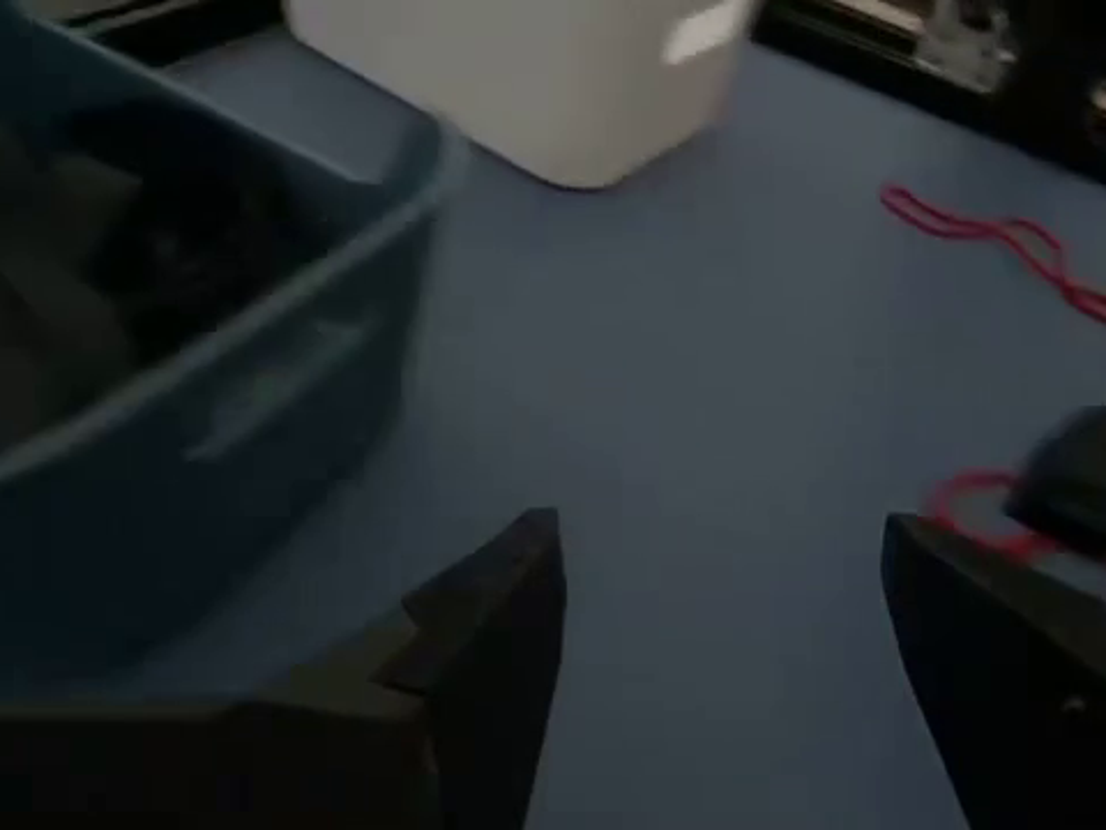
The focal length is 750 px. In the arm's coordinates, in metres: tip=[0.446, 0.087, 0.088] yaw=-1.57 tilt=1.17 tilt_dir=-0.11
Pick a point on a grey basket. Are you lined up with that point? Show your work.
Grey basket: pixel (93, 533)
Spot straight below the gripper: (619, 766)
Offset right in the image ≈ -0.096 m
Offset up in the image ≈ 0.006 m
Image right, in the arm's axes = (cos(yaw), sin(yaw)) = (cos(-1.57), sin(-1.57)) = (0.001, -1.000)
Image up, in the arm's axes = (-sin(yaw), cos(yaw)) = (1.000, 0.001)
Move = offset right × image right + offset up × image up = -0.096 × (0.001, -1.000) + 0.006 × (1.000, 0.001) = (0.006, 0.096) m
Target = tip + move = (0.446, 0.087) + (0.006, 0.096) = (0.452, 0.183) m
Distance to move = √(0.006² + 0.096²) = 0.096 m
Lined up (within 0.02 m)? 0.096 ≥ 0.02, so no
